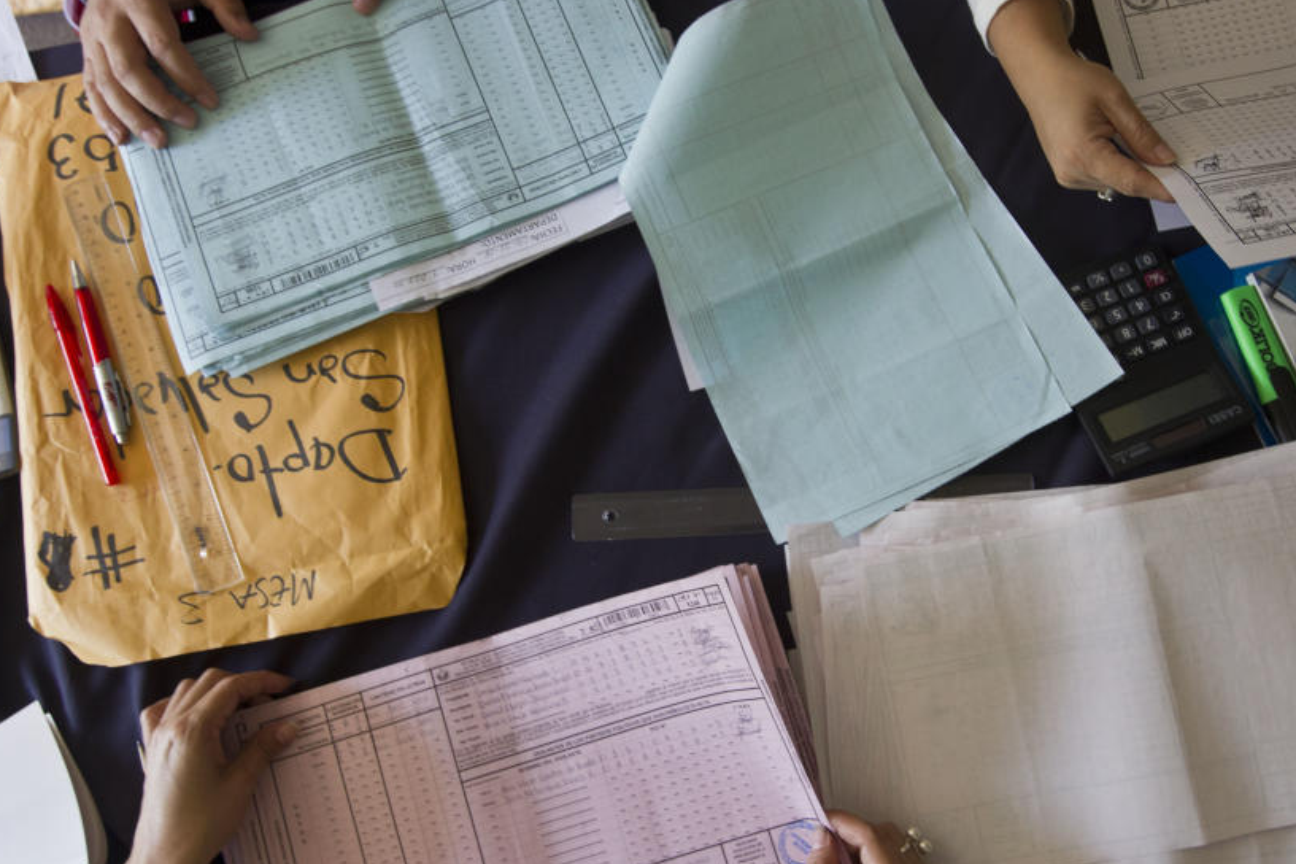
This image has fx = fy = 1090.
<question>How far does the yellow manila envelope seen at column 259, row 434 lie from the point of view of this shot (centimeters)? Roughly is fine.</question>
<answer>I'd estimate 78 centimeters.</answer>
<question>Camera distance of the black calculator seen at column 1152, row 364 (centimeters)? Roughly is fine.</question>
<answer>Roughly 75 centimeters from the viewpoint.</answer>
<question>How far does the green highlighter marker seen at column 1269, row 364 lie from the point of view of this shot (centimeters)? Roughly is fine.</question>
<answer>About 74 centimeters from the camera.</answer>
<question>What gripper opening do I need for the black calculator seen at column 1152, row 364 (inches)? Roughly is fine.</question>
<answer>I'd say 4 inches.</answer>
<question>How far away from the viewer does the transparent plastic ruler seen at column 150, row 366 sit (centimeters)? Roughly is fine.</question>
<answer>80 centimeters.</answer>
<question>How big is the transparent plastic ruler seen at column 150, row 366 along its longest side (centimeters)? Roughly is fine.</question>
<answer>Approximately 32 centimeters.</answer>
